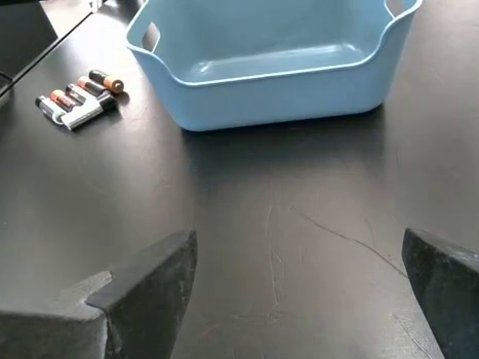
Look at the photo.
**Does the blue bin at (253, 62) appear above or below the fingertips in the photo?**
The blue bin at (253, 62) appears above the fingertips in the photo.

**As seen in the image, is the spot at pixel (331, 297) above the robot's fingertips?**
No.

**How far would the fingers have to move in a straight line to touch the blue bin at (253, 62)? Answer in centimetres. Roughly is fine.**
I estimate 29 centimetres.

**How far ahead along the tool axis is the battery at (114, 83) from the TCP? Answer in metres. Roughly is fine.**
Close to 0.26 metres.

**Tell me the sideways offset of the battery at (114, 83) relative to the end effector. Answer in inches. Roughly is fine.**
It comes to 7 inches left.

